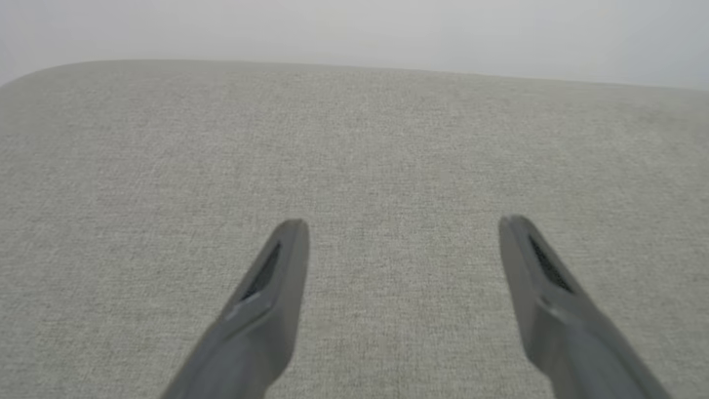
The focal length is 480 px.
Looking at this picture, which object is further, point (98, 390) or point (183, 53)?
point (183, 53)

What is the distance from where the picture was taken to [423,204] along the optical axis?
11.25 inches

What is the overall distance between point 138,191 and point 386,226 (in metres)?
0.152

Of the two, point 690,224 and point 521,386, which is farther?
point 690,224

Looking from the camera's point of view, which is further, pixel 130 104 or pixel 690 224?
pixel 130 104

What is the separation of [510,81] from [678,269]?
249mm

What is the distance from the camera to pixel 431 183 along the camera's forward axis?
300 mm

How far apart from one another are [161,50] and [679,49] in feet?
2.317

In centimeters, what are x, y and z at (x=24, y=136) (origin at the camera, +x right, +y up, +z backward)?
(-23.9, 4.7, -36.8)

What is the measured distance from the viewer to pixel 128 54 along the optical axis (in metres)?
0.635

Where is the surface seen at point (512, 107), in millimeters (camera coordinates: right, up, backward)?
(134, 78, -390)

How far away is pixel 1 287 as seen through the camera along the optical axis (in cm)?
25.4

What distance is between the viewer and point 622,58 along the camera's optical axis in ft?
2.053

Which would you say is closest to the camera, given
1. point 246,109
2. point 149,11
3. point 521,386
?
point 521,386

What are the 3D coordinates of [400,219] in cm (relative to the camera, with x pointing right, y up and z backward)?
(2.7, -1.1, -27.7)

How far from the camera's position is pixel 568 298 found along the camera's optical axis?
0.077 meters

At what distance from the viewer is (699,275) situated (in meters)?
0.243

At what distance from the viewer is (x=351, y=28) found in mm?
609

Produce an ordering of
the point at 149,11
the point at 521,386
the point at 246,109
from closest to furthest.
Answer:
the point at 521,386
the point at 246,109
the point at 149,11

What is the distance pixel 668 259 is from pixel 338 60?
48.6 cm

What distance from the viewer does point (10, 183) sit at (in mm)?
321

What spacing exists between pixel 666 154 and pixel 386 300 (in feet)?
0.811

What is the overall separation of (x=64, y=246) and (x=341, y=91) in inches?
9.20
